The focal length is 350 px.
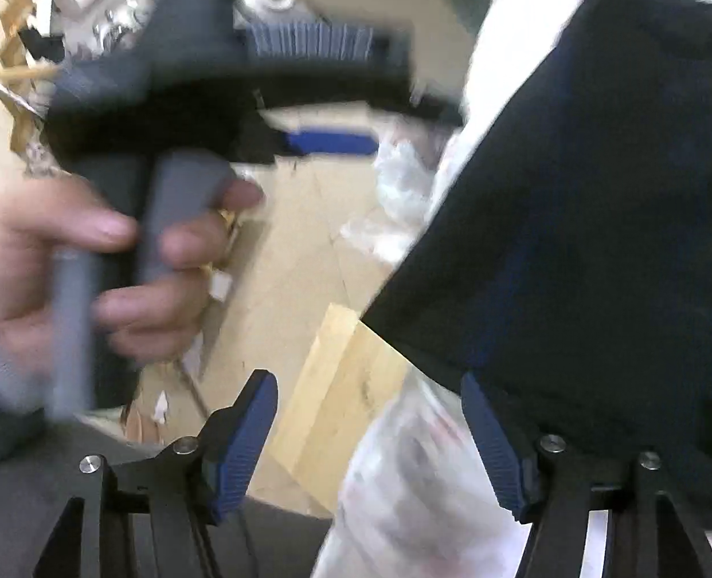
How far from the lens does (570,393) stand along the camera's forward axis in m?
0.138

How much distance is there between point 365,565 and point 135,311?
7.15 inches

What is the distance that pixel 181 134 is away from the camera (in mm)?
102

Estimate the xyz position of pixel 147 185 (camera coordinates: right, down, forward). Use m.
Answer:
(-0.071, -0.035, 0.101)

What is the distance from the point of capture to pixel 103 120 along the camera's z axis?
88 millimetres

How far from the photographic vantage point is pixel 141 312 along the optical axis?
0.102 metres

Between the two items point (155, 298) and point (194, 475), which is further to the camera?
point (155, 298)

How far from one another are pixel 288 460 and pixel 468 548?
0.751m

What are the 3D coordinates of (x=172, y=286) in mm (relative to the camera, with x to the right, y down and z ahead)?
(-63, -1, 109)

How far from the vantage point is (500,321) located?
167mm

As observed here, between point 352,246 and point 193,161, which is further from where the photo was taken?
point 352,246

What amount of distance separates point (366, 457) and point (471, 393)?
0.104m

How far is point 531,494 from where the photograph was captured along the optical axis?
0.198 feet

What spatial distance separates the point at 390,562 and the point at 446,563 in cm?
3.2

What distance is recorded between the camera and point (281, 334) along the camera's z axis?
108.0 centimetres

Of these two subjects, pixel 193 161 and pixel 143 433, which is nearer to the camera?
pixel 193 161

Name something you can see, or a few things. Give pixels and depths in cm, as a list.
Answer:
- wooden board (343,397): 73.5 cm

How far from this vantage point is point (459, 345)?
0.589ft
